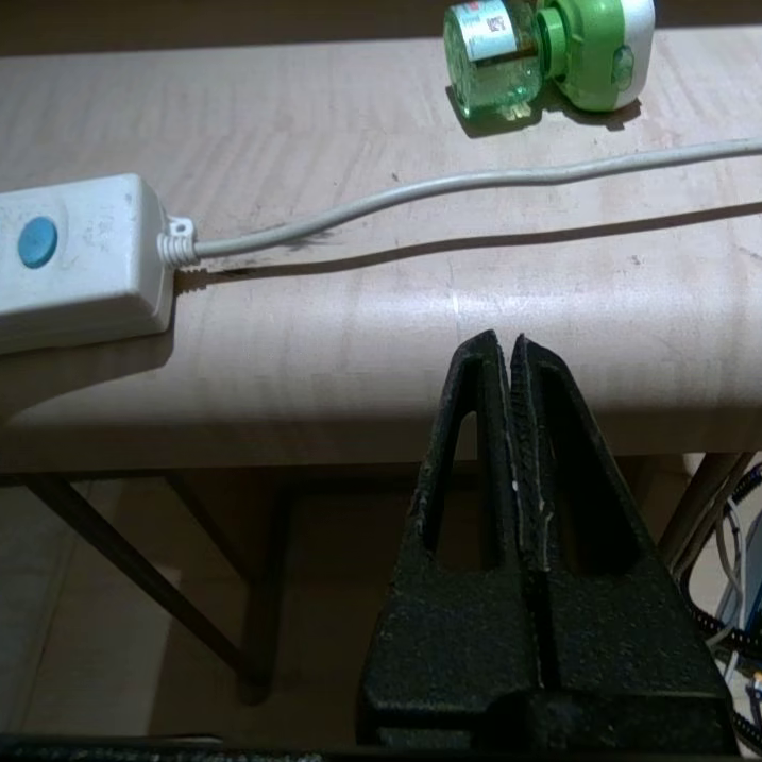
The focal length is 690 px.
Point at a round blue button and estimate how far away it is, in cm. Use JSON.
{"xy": [40, 230], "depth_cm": 23.7}
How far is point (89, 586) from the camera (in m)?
1.224
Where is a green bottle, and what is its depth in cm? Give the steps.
Pixel: (522, 44)
Edge pixels: (447, 59), (647, 59)
Size in pixels = 647 - 447 = 200 px
Actual size ≈ 8.7 cm
Depth = focal length × actual size / size in pixels = 690 × 8.7 / 200 = 30.0 cm
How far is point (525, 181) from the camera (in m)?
0.281
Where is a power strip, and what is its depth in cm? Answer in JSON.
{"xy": [26, 269], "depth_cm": 23.2}
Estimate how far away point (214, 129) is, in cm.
32.4
